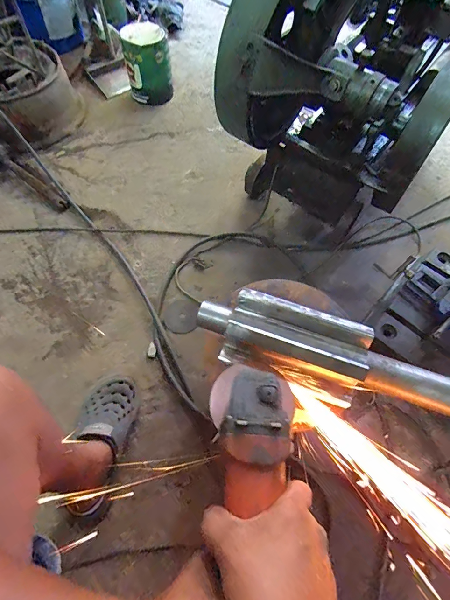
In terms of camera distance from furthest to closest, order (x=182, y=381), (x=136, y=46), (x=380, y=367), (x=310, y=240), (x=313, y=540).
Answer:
(x=136, y=46) → (x=310, y=240) → (x=182, y=381) → (x=380, y=367) → (x=313, y=540)

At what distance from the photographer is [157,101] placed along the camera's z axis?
1.308m

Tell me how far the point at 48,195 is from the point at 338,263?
953mm

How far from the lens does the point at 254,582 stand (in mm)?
224

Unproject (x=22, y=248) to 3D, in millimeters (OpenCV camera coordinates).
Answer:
(-601, -152, 970)

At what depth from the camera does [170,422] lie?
2.471ft

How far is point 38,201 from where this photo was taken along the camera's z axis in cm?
108.0

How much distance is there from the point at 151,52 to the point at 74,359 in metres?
1.117

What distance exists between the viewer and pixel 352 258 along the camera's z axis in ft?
3.265

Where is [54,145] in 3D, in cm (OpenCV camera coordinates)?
(-61.8, -56.2, 118.5)

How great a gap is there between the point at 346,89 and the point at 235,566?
725mm

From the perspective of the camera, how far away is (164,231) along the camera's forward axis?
100.3 centimetres

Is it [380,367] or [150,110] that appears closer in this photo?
[380,367]

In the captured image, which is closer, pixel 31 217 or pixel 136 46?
pixel 31 217

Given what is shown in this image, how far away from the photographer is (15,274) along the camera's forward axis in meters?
0.913

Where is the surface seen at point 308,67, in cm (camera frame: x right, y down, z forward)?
(15.7, -43.6, 61.1)

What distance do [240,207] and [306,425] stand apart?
0.786 meters

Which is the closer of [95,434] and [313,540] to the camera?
[313,540]

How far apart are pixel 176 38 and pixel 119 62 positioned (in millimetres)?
396

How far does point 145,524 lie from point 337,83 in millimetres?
959

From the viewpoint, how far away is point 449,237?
1.068 metres

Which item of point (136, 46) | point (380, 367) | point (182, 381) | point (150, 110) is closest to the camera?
point (380, 367)

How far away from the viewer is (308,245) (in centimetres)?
100.8
